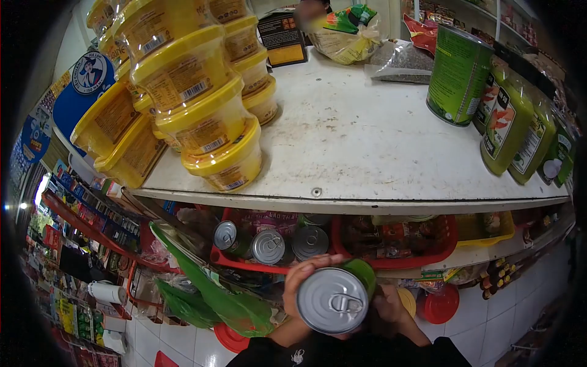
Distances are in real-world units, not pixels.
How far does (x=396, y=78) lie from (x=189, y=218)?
53.6 cm

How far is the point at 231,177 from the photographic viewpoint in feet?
0.480

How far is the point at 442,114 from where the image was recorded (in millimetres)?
170

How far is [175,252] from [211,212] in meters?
0.155

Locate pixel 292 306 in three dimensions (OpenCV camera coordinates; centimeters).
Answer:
(-0.8, 13.2, 17.4)

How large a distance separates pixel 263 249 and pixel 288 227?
125mm

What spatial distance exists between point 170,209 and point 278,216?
1.189 feet

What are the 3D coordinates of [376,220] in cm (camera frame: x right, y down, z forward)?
(17.1, 8.0, 39.5)

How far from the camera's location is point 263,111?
20.6 centimetres

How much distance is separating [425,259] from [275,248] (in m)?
0.333

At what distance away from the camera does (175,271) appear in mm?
599

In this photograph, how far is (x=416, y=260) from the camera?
0.338 meters

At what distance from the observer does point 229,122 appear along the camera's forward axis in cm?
12.5

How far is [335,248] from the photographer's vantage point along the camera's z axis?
1.187 ft

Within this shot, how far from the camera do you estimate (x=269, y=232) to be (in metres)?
0.388

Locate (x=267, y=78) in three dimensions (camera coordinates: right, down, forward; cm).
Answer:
(-3.7, -12.1, 19.1)

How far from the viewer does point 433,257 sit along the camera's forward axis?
0.319 m
